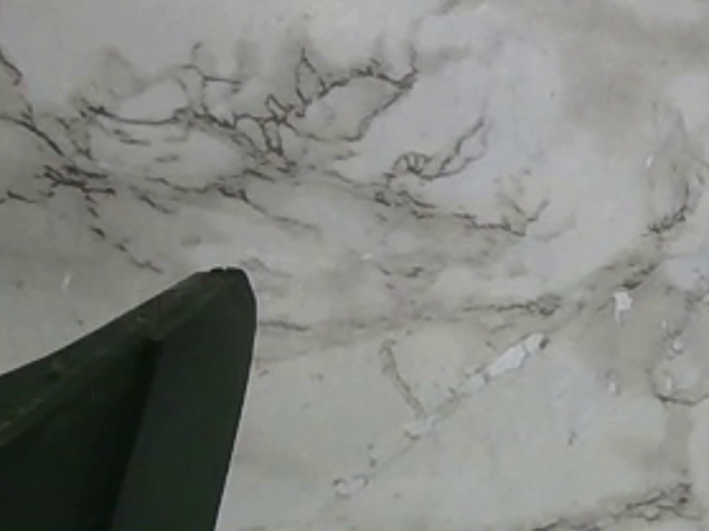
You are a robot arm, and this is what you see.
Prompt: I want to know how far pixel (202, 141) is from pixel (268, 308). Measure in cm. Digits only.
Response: 4.5

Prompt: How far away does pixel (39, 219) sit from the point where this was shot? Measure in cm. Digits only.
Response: 22.8

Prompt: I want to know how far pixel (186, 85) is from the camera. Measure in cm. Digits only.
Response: 23.1

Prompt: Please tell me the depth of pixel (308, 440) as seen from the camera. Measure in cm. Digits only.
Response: 26.9

